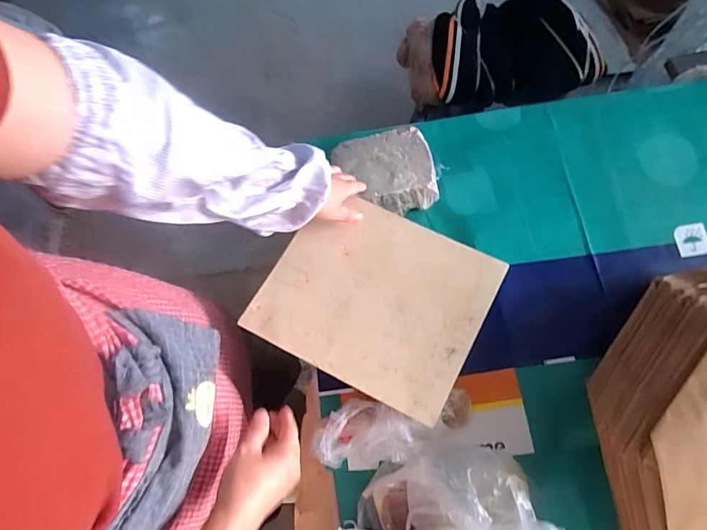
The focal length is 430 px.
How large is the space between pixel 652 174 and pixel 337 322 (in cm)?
56.8

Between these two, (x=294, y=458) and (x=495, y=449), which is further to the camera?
(x=495, y=449)

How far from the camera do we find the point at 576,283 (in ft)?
2.083

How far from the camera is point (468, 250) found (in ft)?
1.916

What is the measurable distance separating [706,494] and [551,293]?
30.4 cm

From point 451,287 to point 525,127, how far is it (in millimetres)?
350

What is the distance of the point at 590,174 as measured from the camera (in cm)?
69.7

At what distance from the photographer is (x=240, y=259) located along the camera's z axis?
55.35 inches

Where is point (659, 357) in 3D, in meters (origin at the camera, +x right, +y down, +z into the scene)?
(0.371, 0.112, 0.492)

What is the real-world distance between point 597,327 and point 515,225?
0.200 meters

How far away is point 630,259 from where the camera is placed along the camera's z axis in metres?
0.648

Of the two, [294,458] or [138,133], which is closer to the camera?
[138,133]

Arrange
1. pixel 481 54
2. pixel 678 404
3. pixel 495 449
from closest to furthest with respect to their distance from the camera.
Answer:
pixel 678 404 < pixel 495 449 < pixel 481 54

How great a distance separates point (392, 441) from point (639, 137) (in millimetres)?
630

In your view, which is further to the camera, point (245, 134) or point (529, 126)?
point (529, 126)

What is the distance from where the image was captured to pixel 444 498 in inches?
18.47

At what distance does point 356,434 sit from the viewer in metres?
0.534

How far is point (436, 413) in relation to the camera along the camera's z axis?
49.9 centimetres

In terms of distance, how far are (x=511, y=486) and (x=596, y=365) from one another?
0.230 metres

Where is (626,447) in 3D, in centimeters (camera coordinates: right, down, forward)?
(31.4, 20.9, 45.8)

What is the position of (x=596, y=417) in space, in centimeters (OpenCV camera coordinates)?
(31.0, 19.4, 51.4)

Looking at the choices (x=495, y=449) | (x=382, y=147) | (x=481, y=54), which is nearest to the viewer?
(x=495, y=449)

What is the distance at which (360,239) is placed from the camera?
60.6cm
